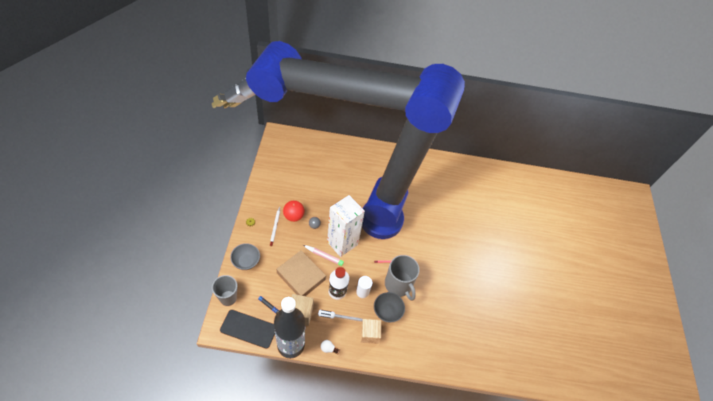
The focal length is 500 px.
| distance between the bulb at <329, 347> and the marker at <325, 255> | 0.28 metres |
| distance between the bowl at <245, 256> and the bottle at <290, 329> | 0.39 metres |
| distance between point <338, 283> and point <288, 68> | 0.59 metres |
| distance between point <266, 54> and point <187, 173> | 1.50 metres |
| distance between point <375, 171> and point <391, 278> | 0.45 metres |
